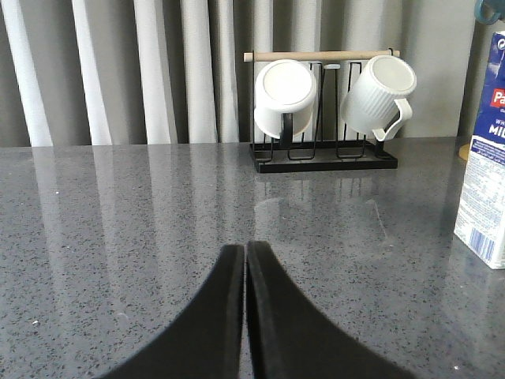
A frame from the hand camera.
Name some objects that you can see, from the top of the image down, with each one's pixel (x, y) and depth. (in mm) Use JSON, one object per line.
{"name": "white curtain", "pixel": [72, 72], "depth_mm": 752}
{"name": "white mug", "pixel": [383, 88], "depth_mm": 536}
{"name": "white mug", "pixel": [286, 89], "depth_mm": 540}
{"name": "black dish rack", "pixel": [349, 150], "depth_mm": 710}
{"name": "blue and white carton", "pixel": [480, 224], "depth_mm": 366}

